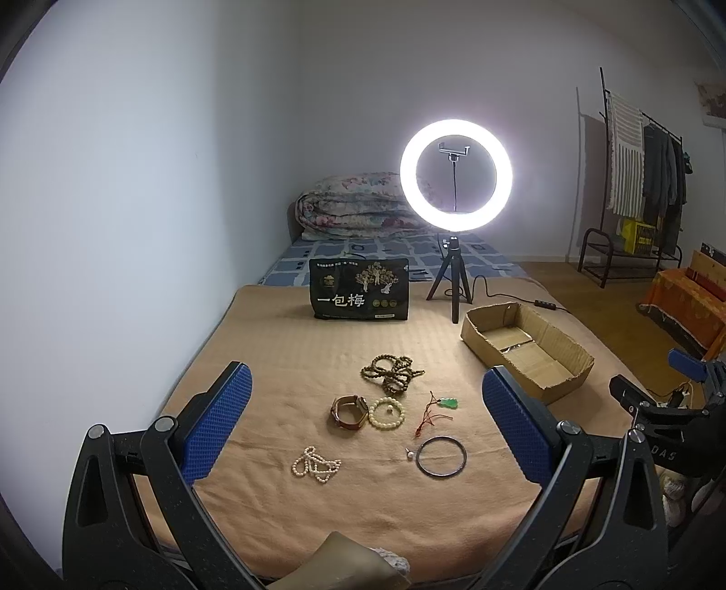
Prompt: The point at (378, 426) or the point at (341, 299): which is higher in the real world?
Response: point at (341, 299)

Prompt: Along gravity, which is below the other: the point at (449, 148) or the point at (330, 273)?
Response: point at (330, 273)

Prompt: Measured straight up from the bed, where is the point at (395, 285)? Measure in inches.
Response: 3.5

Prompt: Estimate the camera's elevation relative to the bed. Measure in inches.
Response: 14.0

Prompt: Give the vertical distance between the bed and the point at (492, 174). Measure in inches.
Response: 14.1

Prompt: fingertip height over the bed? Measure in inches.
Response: 10.7

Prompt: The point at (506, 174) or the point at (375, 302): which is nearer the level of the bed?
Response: point at (375, 302)

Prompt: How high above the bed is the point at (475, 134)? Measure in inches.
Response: 17.6

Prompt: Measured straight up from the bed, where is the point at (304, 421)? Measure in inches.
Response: 0.0

